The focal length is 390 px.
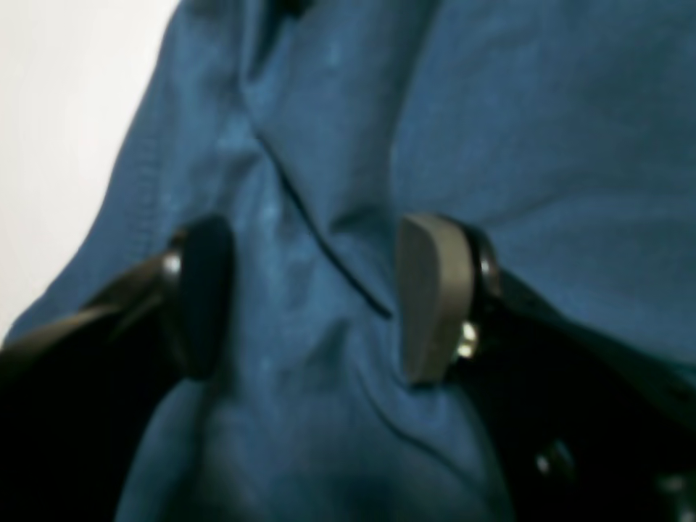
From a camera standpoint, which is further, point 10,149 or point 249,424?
point 10,149

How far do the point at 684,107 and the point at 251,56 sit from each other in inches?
4.89

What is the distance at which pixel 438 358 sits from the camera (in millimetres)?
89

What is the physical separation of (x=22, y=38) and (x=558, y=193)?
8.10 inches

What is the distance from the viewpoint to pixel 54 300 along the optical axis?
114 millimetres

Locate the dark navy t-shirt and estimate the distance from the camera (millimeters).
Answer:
[571, 146], 117 millimeters

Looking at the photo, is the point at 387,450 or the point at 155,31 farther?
the point at 155,31

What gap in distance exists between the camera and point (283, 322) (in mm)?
107

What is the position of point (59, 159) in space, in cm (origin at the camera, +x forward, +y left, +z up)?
(14.1, 10.9, 3.8)

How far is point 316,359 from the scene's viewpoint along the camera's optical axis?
10.5 centimetres

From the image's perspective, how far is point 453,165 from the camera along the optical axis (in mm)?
117

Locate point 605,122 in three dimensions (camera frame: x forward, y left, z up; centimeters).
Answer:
(11.8, -7.3, 3.9)

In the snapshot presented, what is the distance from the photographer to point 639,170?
11.5 centimetres

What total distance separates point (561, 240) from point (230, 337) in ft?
0.313

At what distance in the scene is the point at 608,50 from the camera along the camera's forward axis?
0.391ft

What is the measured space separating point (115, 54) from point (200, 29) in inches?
1.89

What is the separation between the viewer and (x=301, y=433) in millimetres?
102
